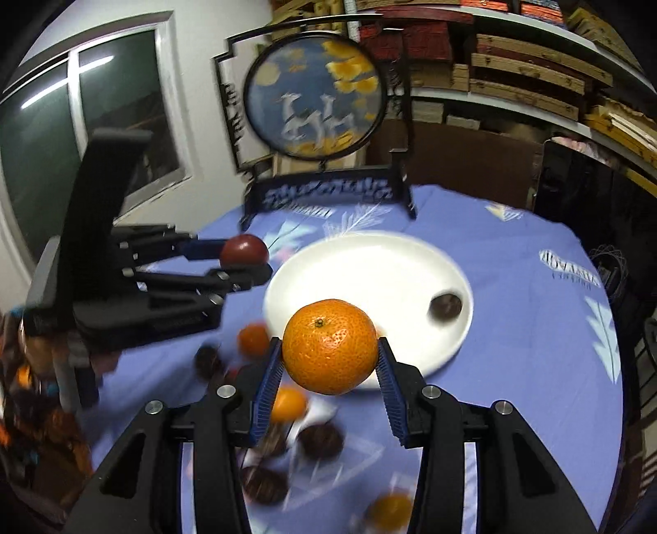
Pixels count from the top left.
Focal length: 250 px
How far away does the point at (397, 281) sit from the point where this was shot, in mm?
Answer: 346 mm
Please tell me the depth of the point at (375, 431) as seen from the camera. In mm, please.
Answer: 201 mm
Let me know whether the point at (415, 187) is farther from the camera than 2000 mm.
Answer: nope
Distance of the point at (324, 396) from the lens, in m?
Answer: 0.236 m
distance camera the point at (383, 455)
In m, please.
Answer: 0.182 m
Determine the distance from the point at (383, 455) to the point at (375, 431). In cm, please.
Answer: 2.5 cm
